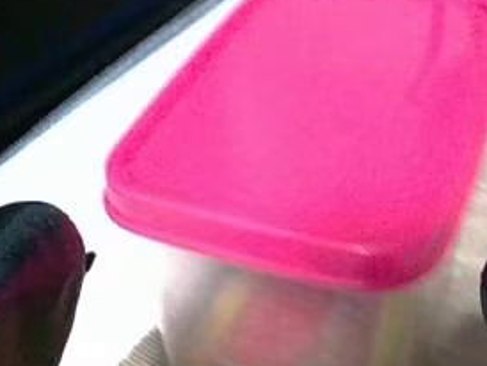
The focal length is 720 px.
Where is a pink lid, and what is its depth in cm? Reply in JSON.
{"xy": [310, 151], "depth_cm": 13.1}
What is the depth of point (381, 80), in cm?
14.6
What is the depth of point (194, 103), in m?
0.15
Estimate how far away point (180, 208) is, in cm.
12.4
